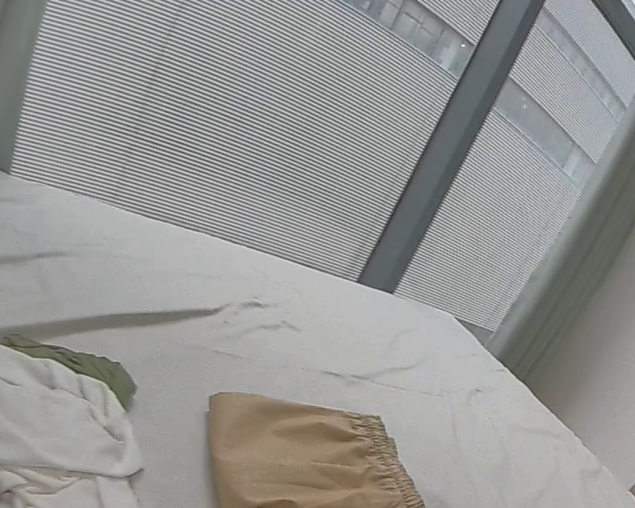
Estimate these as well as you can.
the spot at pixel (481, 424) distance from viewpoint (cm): 84.2
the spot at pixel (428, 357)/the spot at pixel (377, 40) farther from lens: spot at pixel (377, 40)
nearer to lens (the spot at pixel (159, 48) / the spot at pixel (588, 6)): spot at pixel (159, 48)
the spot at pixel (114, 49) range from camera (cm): 112.8
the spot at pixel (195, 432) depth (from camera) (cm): 46.2
